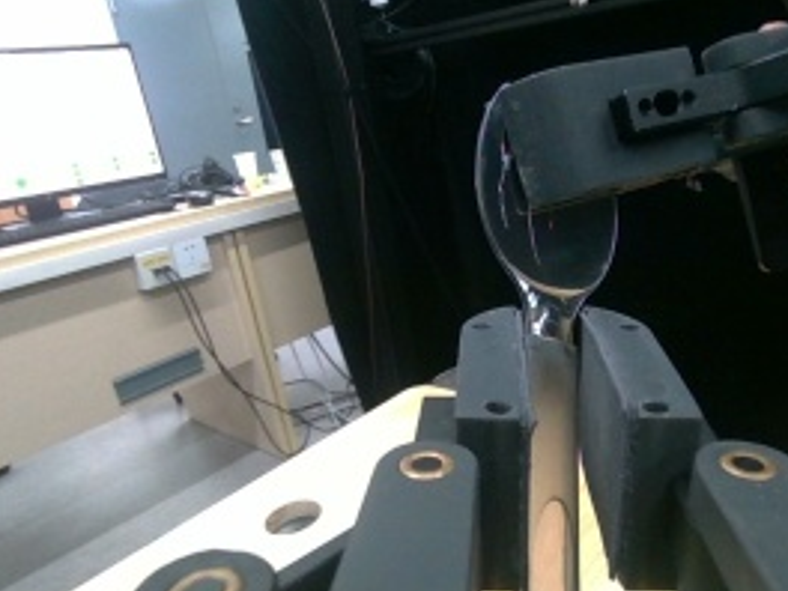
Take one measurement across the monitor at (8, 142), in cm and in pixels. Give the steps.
Real size ≈ 35.5 cm
Edges: (5, 52), (11, 204)
Apparent size = √((11 − 5)² + (204 − 52)²) = 152 px
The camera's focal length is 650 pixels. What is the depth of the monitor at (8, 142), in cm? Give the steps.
Depth = focal length × real size ÷ apparent size = 650 × 35.5 ÷ 152 = 151.8 cm
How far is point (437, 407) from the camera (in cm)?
8.9
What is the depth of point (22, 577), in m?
1.435
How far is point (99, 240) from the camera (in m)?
1.451
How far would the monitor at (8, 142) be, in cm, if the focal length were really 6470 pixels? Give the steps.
Depth = focal length × real size ÷ apparent size = 6470 × 35.5 ÷ 152 = 1511.1 cm
